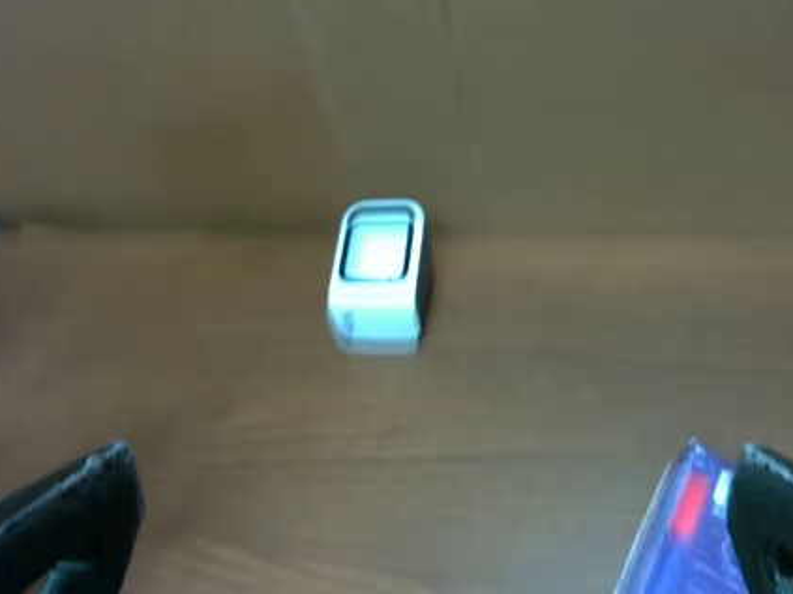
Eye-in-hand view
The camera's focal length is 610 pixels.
[INFO] fingertip centering move for the purple-blue packet: right: 13 cm, down: 21 cm
[INFO] fingertip plane to the purple-blue packet: 15 cm
